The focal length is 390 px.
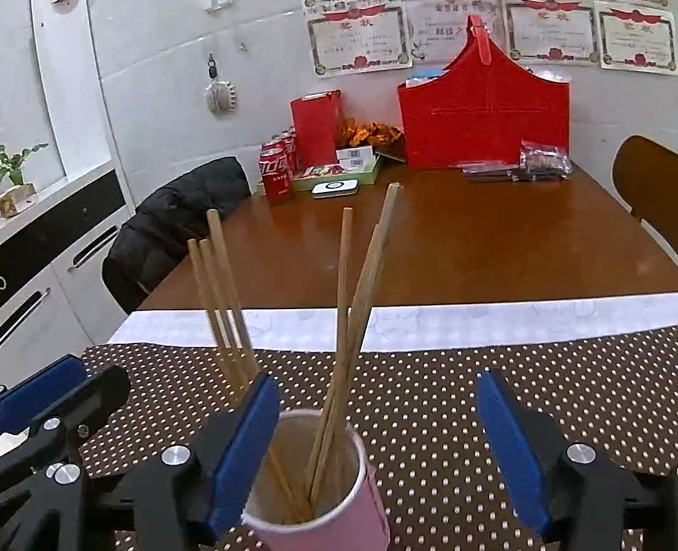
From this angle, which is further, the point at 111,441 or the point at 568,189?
the point at 568,189

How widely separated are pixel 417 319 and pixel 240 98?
3.188 feet

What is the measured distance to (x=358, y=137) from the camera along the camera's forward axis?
0.965 metres

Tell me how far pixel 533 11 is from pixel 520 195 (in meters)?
0.583

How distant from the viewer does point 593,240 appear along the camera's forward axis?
0.501 metres

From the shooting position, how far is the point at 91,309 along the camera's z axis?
1175 mm

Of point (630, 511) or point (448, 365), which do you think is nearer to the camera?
point (630, 511)

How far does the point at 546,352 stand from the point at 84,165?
5.416 feet

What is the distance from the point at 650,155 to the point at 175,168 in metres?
1.424

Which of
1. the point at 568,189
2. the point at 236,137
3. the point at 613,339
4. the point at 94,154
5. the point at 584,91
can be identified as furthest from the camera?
the point at 94,154

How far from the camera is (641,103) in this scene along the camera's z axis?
2.675 ft

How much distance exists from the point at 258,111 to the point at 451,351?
0.994 metres

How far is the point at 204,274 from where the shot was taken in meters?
0.213

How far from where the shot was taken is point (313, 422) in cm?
21.7

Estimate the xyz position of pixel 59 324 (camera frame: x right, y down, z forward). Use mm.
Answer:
(-904, 152, 1031)

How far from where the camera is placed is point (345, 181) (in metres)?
0.862

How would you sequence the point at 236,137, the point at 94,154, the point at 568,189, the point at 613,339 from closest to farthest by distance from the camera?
the point at 613,339, the point at 568,189, the point at 236,137, the point at 94,154

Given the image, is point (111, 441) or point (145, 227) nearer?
point (111, 441)

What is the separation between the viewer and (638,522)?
54mm

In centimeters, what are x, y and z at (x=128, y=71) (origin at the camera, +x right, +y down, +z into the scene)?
(-75.5, -70.3, 110.4)

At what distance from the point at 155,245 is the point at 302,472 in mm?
660

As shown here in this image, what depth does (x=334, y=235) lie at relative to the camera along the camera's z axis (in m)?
0.661

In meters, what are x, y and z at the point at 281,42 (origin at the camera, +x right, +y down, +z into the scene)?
(-0.180, -0.662, 0.982)
